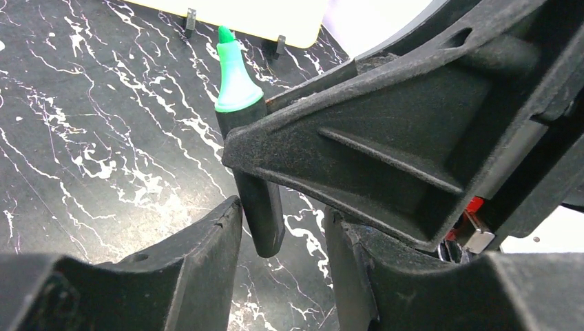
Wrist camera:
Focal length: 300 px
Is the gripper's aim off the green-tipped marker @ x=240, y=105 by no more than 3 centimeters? No
